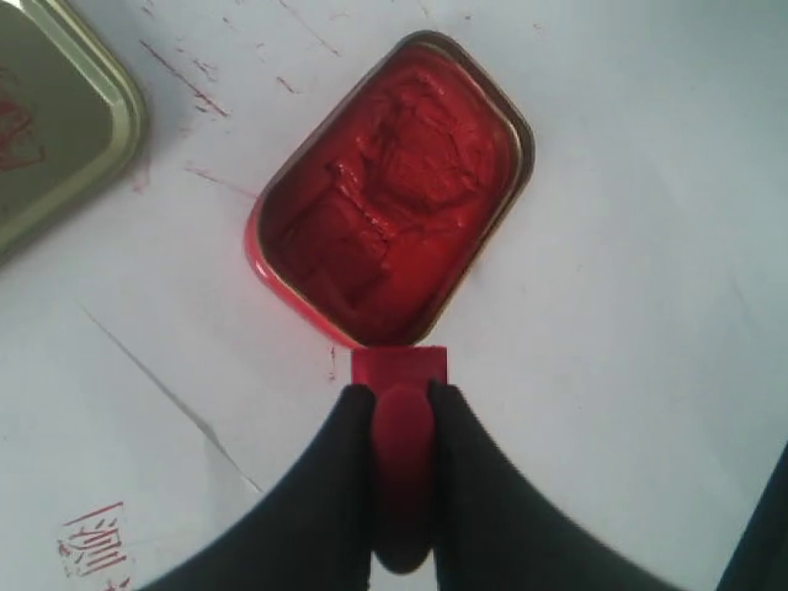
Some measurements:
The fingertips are 4.4 inches off the work surface.
